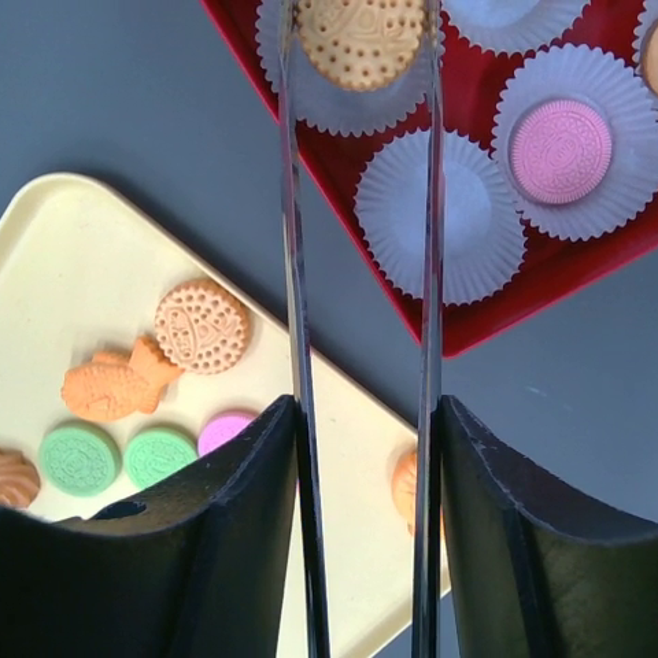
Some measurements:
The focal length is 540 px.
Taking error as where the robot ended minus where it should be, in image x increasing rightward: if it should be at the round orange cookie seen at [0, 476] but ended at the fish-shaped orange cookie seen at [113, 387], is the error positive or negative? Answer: positive
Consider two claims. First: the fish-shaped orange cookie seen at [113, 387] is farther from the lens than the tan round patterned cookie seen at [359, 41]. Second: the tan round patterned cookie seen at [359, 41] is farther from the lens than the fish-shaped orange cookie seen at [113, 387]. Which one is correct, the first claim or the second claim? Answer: the first claim
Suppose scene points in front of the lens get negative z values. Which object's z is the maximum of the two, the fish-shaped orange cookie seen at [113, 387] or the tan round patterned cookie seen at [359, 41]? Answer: the tan round patterned cookie
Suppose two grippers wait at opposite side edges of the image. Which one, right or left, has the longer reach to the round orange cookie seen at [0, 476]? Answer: right
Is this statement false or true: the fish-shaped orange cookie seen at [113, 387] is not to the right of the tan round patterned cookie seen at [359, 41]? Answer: true
